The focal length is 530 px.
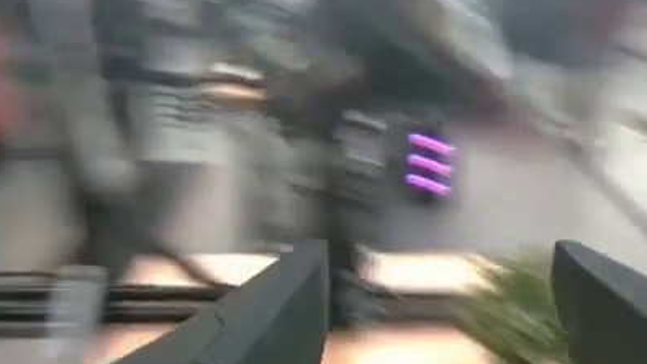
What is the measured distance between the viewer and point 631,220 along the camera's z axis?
2830 millimetres

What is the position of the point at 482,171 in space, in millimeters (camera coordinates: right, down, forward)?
(1078, -72, 3475)

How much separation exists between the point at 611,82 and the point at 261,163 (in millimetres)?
3282

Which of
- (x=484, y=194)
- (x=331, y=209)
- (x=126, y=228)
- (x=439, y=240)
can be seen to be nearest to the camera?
(x=331, y=209)

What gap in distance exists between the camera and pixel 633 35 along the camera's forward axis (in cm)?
393.3

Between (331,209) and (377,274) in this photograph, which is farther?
(377,274)

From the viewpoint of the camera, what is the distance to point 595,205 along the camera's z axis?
300.4 cm

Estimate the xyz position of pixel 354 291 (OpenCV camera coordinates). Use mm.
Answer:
(52, 173, 846)

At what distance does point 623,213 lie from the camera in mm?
2913

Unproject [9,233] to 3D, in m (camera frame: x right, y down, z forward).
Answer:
(-1.557, 0.259, 2.880)

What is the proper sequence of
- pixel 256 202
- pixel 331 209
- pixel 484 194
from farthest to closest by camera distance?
pixel 484 194 → pixel 256 202 → pixel 331 209

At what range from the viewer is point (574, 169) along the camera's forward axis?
3.492m

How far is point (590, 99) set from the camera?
4.196 meters

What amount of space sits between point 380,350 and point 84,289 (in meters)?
0.450

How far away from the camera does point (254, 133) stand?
7.599 feet

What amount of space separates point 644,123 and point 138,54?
12.534 ft

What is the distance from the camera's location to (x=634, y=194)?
3136mm

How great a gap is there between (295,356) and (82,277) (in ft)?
2.769

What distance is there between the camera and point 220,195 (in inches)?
121.70

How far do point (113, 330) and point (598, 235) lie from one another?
101.20 inches

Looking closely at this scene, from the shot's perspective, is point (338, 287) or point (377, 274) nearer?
point (338, 287)

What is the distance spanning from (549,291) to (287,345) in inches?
23.62
